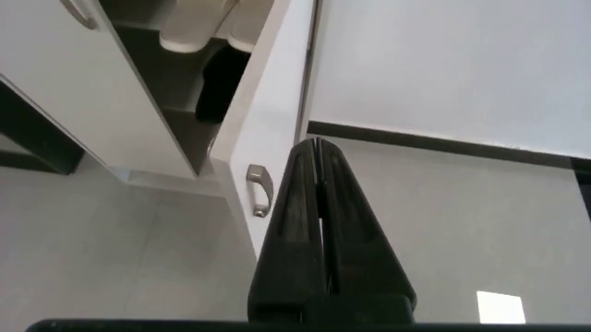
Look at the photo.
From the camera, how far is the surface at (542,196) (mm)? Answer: Looking through the camera, the surface at (542,196) is about 1021 mm away.
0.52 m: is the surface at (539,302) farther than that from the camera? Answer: Yes
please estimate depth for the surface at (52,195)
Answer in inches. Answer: The depth of the surface at (52,195) is 39.1 in.
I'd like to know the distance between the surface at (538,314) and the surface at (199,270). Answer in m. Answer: The distance separating the surface at (538,314) and the surface at (199,270) is roughly 1.027 m.
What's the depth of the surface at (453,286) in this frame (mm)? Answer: In camera coordinates, the surface at (453,286) has a depth of 911 mm.
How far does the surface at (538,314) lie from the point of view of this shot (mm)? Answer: The distance from the camera to the surface at (538,314) is 892 mm.
